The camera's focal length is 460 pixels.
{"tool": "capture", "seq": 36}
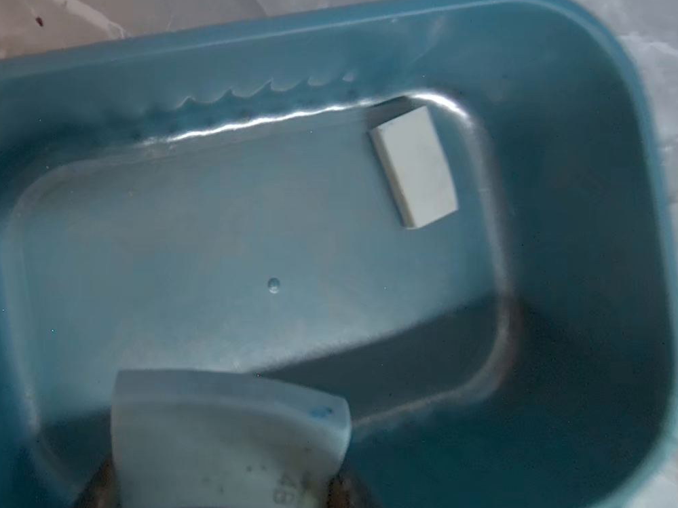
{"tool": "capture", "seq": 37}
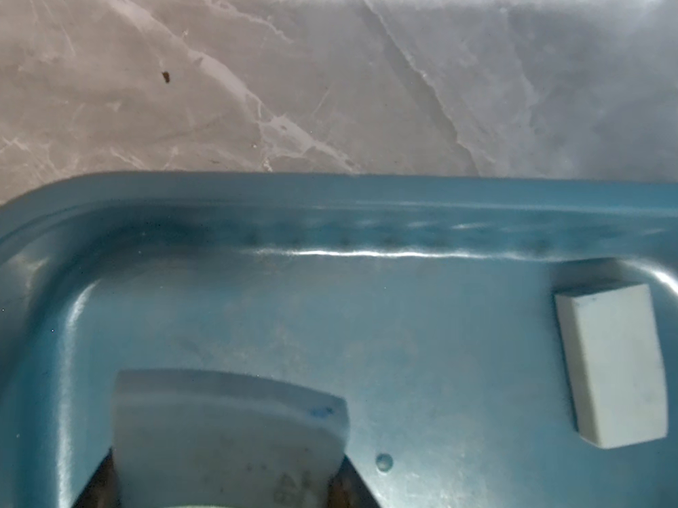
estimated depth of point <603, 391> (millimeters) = 168
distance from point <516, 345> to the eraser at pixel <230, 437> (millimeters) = 114
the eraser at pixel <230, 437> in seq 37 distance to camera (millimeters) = 83
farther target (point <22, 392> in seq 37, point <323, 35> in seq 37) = point <323, 35> in seq 37
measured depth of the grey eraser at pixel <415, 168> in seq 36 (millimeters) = 206
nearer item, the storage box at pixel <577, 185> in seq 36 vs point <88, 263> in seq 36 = point <88, 263> in seq 36
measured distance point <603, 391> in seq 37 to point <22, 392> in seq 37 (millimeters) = 176
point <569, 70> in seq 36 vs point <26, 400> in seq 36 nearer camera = point <26, 400> in seq 36
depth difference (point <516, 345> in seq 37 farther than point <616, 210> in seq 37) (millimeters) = 67
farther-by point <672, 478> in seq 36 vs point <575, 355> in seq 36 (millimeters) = 72
